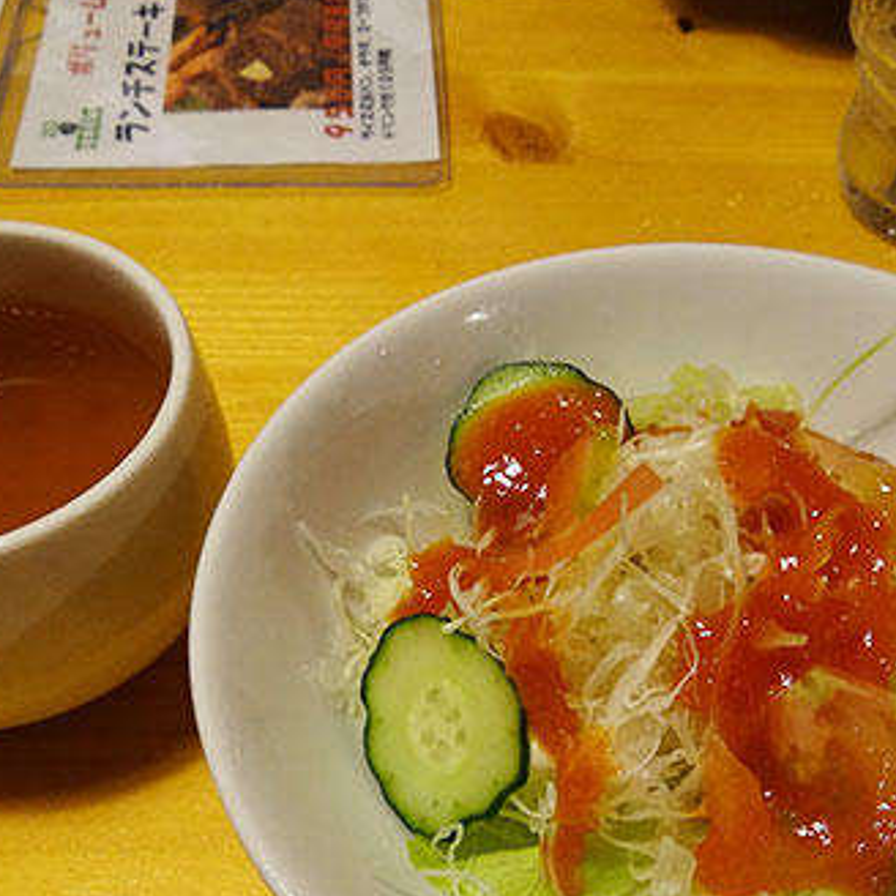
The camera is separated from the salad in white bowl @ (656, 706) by 255 mm.
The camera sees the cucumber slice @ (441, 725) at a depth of 249 mm.
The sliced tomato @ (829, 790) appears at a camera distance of 240 mm.
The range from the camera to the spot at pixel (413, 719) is 251 mm.
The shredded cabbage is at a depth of 252 mm.
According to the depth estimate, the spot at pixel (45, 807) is 272 mm from the camera.
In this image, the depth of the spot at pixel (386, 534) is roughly 290 mm.
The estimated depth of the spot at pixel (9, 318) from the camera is 280 mm.
